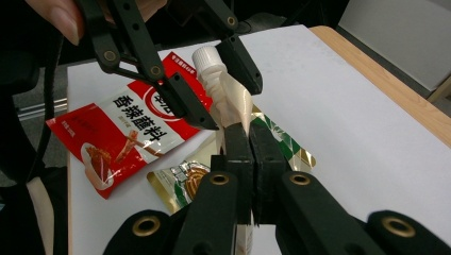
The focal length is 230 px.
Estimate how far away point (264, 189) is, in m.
0.08
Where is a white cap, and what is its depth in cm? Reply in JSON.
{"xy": [205, 55], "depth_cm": 12.0}
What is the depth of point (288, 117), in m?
0.36
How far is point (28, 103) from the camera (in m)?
1.28
